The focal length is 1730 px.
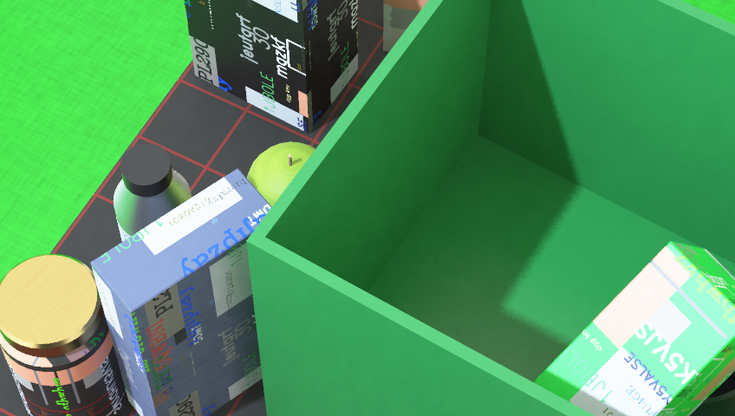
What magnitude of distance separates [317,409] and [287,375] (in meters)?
0.03

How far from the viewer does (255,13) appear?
111.0 cm

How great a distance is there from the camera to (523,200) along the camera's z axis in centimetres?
116.2

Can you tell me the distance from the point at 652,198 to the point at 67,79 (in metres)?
1.17

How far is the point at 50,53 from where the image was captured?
85.17 inches

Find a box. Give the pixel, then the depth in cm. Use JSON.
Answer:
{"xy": [186, 302], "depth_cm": 95.5}

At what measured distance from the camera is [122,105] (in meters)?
2.12

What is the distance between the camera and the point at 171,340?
97.5cm

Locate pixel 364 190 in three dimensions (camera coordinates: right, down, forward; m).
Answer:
(-0.002, -0.010, 1.013)

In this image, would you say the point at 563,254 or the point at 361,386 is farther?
the point at 563,254

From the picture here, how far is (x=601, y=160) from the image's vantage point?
1131 mm

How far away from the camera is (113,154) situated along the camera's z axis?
208.4 cm

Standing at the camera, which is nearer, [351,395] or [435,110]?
[351,395]

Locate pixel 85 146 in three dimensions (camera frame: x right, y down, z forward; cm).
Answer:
(-34.1, -7.4, 209.0)

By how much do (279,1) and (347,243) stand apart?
0.539 ft

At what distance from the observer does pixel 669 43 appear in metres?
1.00

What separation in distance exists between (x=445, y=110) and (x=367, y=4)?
0.627ft

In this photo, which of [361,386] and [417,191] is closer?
[361,386]
